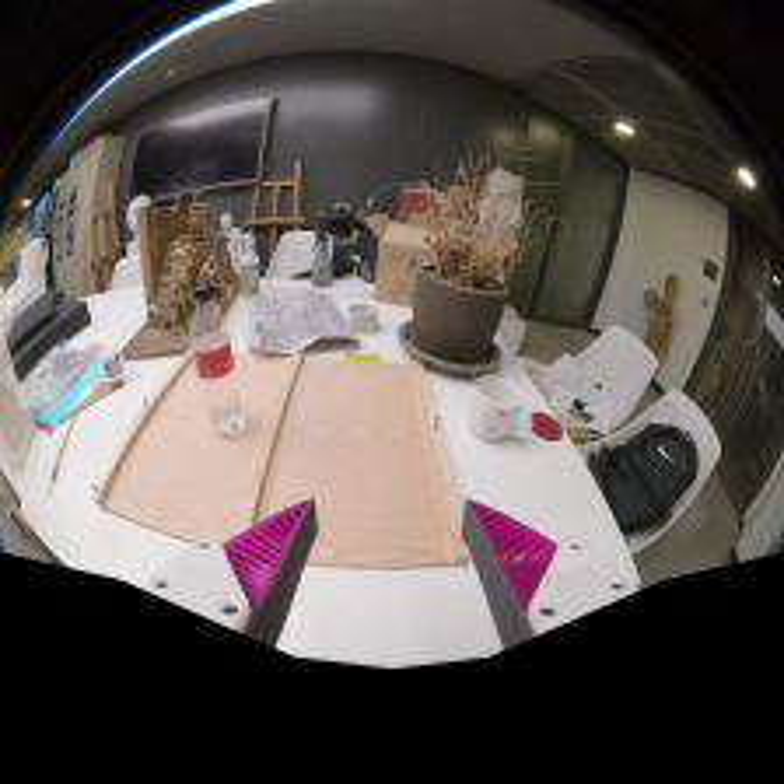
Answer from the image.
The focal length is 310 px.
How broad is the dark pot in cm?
About 18.0cm

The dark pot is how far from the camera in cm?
About 63.6cm

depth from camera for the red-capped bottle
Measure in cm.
About 34.7cm

